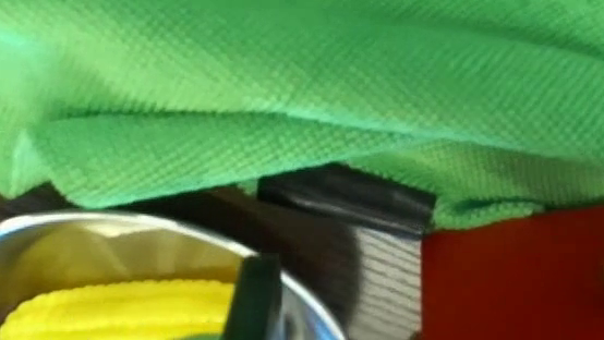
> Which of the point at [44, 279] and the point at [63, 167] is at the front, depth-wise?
It looks like the point at [63, 167] is nearer.
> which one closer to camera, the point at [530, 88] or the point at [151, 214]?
The point at [530, 88], by the look of it.
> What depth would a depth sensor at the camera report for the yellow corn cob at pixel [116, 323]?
The camera is 24.7 cm from the yellow corn cob at pixel [116, 323].
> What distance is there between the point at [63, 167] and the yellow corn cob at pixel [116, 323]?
My estimate is 6.1 cm.
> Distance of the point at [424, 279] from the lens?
It's roughly 21.6 cm from the lens.
